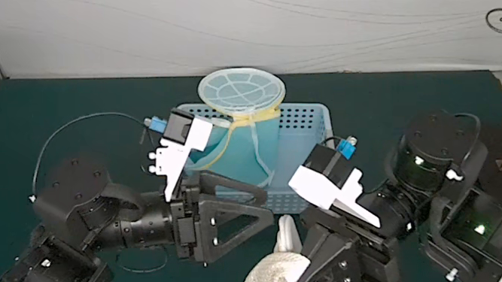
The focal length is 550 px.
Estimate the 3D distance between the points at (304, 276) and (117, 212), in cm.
19.0
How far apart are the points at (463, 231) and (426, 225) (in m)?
0.035
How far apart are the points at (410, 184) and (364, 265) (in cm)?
8.5
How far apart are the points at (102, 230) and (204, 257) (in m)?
0.107
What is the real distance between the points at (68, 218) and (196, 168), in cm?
49.5
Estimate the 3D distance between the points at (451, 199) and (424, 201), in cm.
2.5
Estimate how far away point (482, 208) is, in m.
0.526
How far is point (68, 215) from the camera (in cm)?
49.3
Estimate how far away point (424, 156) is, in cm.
47.9
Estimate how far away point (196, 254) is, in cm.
54.1
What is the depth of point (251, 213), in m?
0.553
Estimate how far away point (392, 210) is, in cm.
52.1
